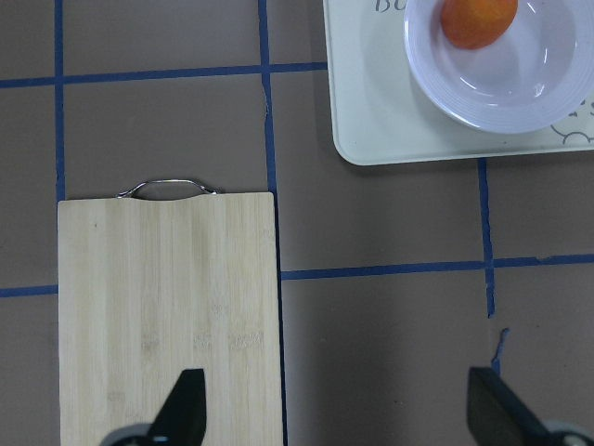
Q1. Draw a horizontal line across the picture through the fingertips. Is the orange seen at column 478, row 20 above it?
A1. Yes.

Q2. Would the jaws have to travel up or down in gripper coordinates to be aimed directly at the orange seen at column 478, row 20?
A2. The gripper should go up.

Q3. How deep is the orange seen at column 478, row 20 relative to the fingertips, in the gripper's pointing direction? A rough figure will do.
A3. About 12 in along the axis.

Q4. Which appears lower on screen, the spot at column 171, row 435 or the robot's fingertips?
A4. The spot at column 171, row 435 is lower in the image.

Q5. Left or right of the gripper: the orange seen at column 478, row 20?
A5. The answer is right.

